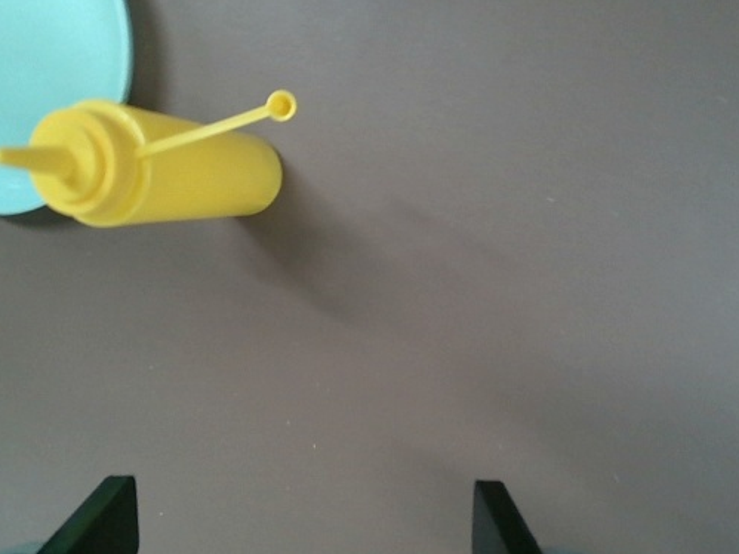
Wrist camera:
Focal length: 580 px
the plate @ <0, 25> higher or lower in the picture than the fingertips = Higher.
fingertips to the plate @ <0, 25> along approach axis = 22.8 cm.
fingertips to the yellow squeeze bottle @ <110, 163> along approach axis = 4.7 cm.
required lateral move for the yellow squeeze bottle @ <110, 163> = Left.
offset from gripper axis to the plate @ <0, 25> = Left 21.1 cm, then up 20.1 cm.
